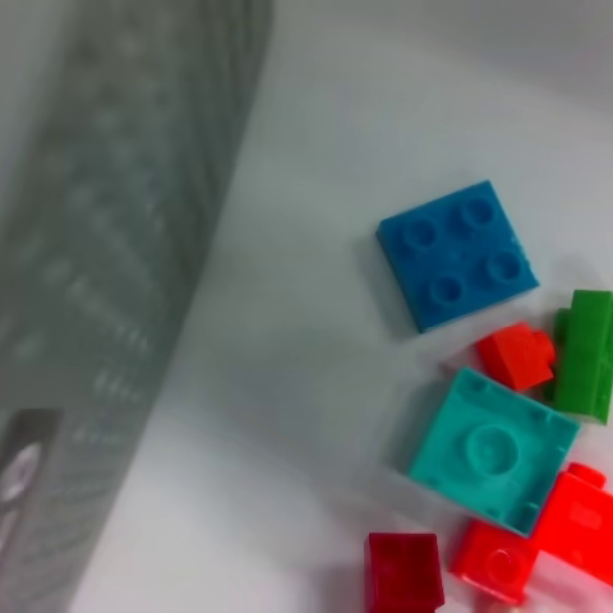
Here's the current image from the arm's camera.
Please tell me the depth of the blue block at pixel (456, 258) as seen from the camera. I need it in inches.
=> 7.9
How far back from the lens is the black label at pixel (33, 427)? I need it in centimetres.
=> 10.7
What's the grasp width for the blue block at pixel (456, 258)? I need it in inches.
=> 1.2
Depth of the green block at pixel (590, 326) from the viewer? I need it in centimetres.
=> 19.1
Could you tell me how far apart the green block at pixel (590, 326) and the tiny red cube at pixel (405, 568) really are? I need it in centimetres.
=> 7.4
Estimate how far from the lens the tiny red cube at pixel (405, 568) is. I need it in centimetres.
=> 19.0
